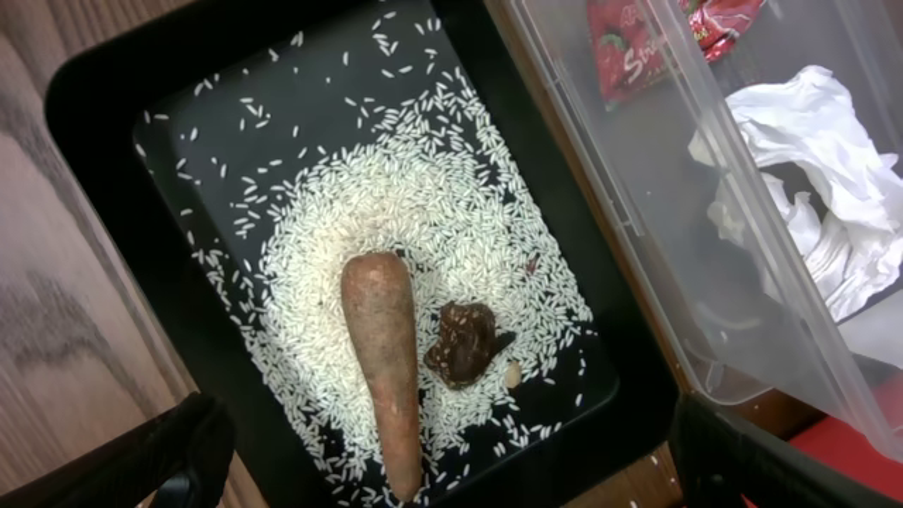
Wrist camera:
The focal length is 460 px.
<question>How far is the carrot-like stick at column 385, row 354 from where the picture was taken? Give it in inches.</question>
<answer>about 8.3 in</answer>
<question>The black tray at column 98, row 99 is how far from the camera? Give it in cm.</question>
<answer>about 20.0 cm</answer>
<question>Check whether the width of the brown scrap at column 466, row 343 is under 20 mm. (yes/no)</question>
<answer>no</answer>
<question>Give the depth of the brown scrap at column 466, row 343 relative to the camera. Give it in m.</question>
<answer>about 0.225 m</answer>
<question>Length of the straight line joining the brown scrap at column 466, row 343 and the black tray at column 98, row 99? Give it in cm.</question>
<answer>about 19.9 cm</answer>
